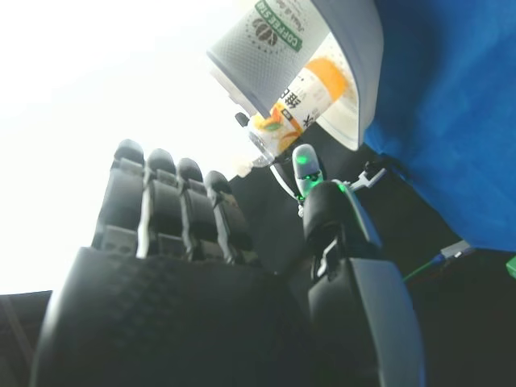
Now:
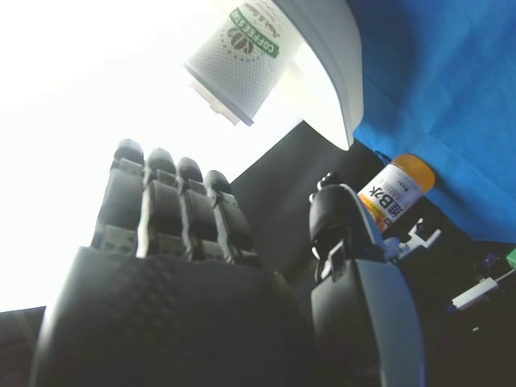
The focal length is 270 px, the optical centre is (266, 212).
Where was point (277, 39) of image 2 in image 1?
[302, 33]
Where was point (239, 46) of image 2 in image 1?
[263, 37]
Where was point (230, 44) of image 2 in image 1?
[254, 35]
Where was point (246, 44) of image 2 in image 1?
[270, 36]
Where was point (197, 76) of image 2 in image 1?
[219, 64]
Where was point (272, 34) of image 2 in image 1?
[297, 28]
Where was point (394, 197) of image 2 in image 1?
moved
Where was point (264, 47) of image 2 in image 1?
[288, 40]
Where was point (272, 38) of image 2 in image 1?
[297, 32]
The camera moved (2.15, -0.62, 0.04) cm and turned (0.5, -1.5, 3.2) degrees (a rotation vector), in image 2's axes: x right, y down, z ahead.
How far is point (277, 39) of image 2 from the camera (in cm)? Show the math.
Same point in image 1: (302, 33)
Lens distortion: small
Without the rotation = (302, 33) rotated by (-0.5, 1.5, -3.2) degrees = (299, 34)
Parallax in x = 299 − 277 = 22 px
Pixels from centre = 299 − 266 = 33 px
Depth = (focal length × move right − pixels from centre × move ahead) ÷ parallax = (270 × 2.15 − 33 × 0.04) ÷ 22 = (580.5 − 1.32) ÷ 22 = 579.18 ÷ 22 = 26.3 cm
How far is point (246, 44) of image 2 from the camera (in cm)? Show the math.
Same point in image 1: (270, 36)
Lens distortion: small
Without the rotation = (270, 36) rotated by (-0.5, 1.5, -3.2) degrees = (267, 39)
Parallax in x = 267 − 246 = 21 px
Pixels from centre = 267 − 266 = 1 px
Depth = (focal length × move right − pixels from centre × move ahead) ÷ parallax = (270 × 2.15 − 1 × 0.04) ÷ 21 = (580.5 − 0.04) ÷ 21 = 580.46 ÷ 21 = 27.6 cm
